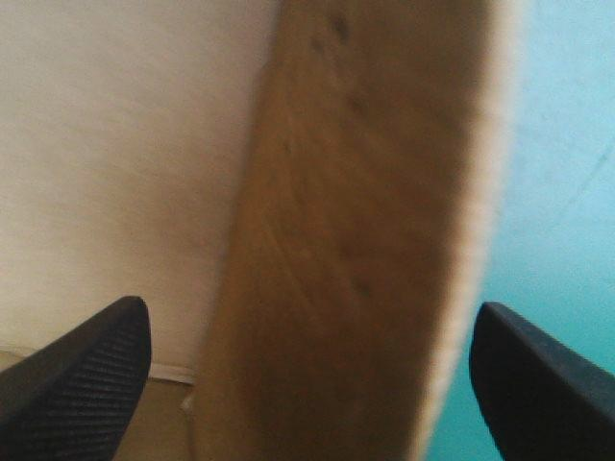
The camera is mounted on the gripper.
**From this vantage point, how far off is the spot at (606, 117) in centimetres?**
The camera is 15.3 centimetres from the spot at (606, 117).

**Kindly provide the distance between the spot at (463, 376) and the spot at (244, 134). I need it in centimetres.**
~12.7 centimetres

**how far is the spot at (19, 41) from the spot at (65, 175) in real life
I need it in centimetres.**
The distance is about 4.2 centimetres.

